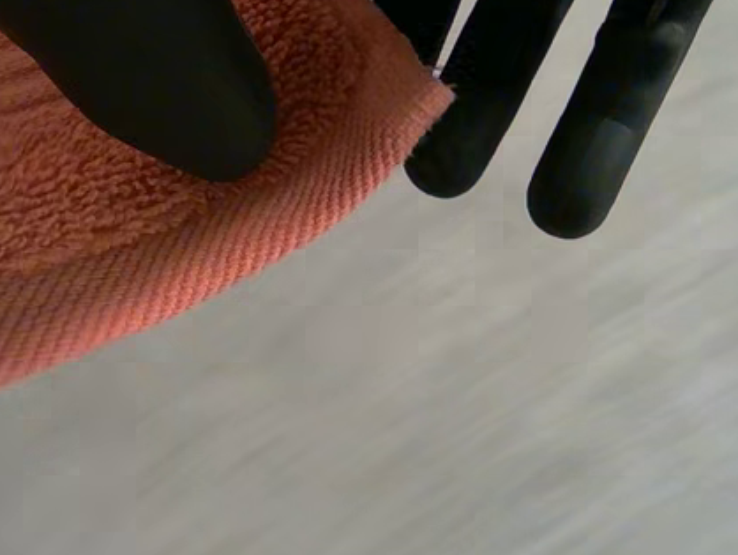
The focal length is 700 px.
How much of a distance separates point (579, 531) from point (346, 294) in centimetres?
30.3

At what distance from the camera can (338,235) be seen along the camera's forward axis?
559 millimetres

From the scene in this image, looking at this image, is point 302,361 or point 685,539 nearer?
point 302,361

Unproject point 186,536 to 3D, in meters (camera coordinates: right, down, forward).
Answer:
(-0.141, 0.199, 0.552)

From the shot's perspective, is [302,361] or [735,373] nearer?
[302,361]

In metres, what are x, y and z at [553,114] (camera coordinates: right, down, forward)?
(0.160, -0.142, 0.596)

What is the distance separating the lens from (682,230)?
2.096 ft

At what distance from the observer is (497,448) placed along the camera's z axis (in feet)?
2.005

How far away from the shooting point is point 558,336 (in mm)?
617

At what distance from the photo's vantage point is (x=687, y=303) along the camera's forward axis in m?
0.646

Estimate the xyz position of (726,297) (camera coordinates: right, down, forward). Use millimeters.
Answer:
(334, 18, 657)

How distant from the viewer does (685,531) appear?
667 millimetres

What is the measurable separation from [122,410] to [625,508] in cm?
44.7

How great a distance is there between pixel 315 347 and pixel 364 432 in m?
0.082

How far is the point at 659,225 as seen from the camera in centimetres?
63.2

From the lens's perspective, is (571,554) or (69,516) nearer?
(69,516)

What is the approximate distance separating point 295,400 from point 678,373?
1.159ft

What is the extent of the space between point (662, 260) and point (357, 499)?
13.48 inches

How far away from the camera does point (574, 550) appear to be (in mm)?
640

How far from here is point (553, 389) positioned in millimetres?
620

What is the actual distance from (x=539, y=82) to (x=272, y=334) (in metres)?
0.311
